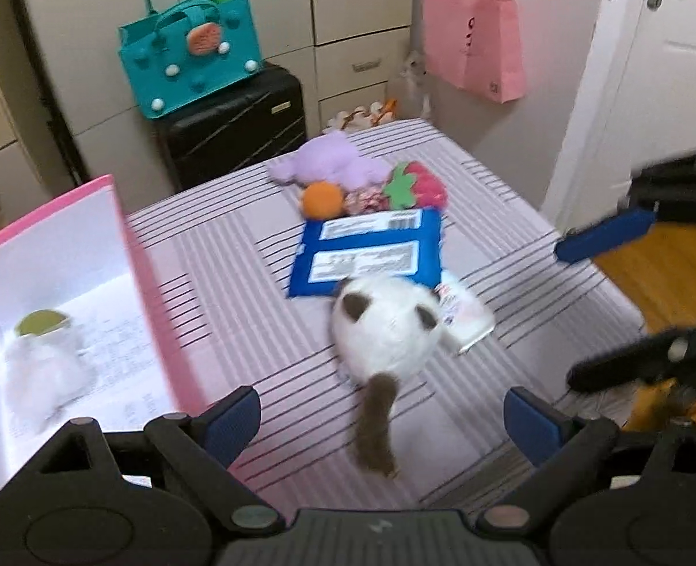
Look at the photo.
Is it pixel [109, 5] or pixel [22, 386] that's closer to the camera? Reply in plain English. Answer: Pixel [22, 386] is in front.
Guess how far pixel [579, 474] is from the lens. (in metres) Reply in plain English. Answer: Looks like 0.070 metres.
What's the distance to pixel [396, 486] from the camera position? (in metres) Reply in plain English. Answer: Its depth is about 0.259 metres.
